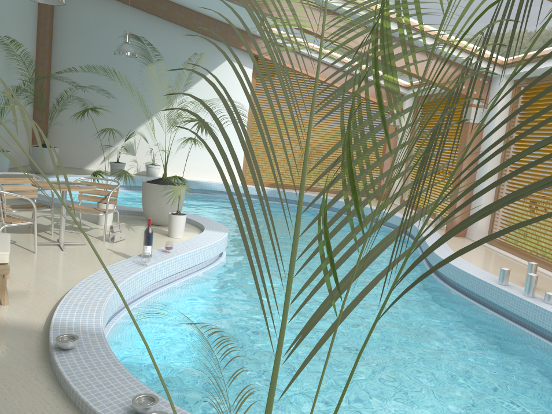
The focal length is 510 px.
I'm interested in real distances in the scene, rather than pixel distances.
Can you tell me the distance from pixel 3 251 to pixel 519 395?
14.0 feet

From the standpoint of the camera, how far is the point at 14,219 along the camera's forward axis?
18.2ft

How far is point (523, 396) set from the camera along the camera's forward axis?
408cm

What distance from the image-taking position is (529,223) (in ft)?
1.54

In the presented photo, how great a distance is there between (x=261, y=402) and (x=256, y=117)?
2991 mm

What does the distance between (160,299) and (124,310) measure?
0.51 metres

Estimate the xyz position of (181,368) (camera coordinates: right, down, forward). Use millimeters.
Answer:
(-717, 1231, 3921)

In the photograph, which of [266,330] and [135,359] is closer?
[135,359]

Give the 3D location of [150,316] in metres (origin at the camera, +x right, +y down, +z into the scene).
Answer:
(-1.20, 1.04, 4.88)

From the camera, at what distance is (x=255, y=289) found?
239 inches

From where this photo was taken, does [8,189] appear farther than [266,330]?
Yes

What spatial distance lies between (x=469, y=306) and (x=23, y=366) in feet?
16.7

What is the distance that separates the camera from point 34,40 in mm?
13289

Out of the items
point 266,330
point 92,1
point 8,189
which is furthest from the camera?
point 92,1

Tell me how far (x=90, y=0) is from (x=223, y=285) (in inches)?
427

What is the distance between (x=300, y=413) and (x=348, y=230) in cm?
757

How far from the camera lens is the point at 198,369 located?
394 cm

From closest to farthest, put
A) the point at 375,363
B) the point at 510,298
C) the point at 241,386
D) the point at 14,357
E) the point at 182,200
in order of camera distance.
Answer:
the point at 14,357 < the point at 241,386 < the point at 375,363 < the point at 510,298 < the point at 182,200

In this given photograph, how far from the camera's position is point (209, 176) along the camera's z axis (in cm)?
1466

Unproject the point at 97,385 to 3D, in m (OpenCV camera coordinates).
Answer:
(-1.00, 1.00, 2.90)

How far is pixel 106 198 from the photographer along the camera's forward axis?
6822mm

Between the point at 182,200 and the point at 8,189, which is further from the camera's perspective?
the point at 182,200

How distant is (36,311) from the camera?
4046 mm
